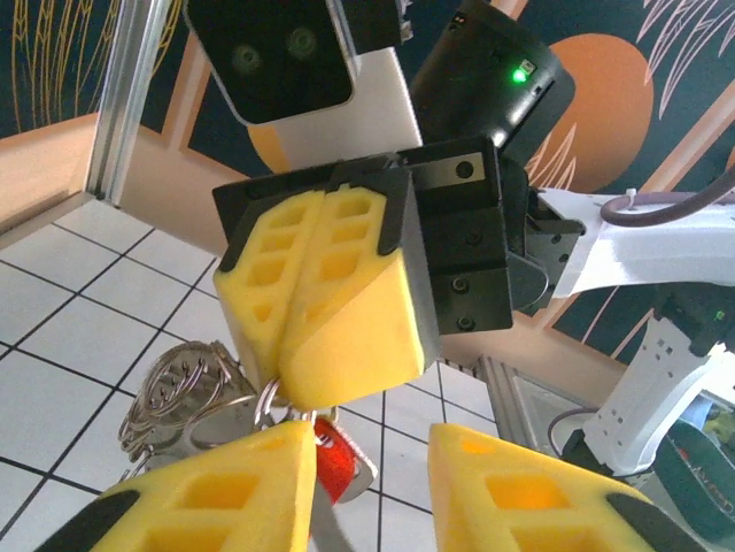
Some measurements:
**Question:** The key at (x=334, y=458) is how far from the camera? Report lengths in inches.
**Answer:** 4.3

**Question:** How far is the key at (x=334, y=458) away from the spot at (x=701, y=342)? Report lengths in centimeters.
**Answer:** 40.7

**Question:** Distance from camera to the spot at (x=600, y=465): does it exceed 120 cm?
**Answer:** No.

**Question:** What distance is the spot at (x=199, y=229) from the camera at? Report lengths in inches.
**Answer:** 30.5

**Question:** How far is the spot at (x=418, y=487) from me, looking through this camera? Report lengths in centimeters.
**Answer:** 53.7

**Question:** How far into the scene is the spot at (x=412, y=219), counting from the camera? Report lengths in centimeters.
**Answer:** 12.6

